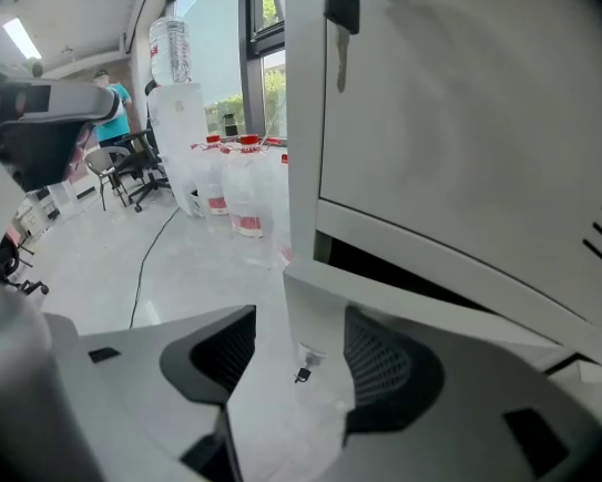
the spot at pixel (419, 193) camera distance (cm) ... 8.0
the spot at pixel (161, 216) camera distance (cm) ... 104.7
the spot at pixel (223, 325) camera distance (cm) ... 6.9
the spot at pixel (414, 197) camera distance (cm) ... 8.4
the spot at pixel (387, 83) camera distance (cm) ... 5.8
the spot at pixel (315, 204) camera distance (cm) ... 13.1
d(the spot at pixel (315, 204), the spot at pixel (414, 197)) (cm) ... 7.2
